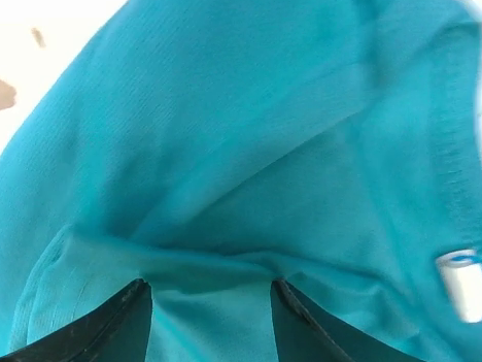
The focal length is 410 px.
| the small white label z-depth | 144 millimeters |
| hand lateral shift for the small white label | right 90 millimeters |
